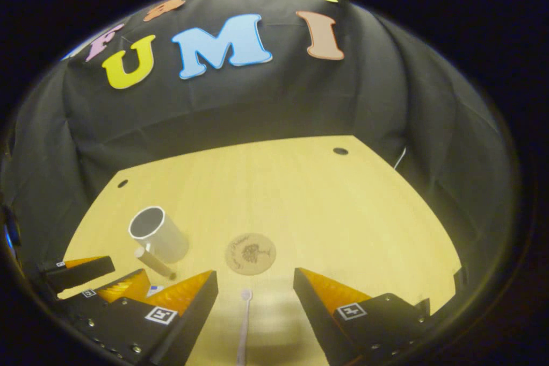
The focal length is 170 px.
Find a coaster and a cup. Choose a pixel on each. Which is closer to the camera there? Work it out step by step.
Coaster: pixel (250, 251), depth ≈ 29.4 cm
Cup: pixel (171, 241), depth ≈ 26.1 cm
Depths: 26.1 < 29.4
Closer to the camera: cup
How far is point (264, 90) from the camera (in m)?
0.49
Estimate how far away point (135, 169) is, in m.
0.71
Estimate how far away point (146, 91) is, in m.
0.49
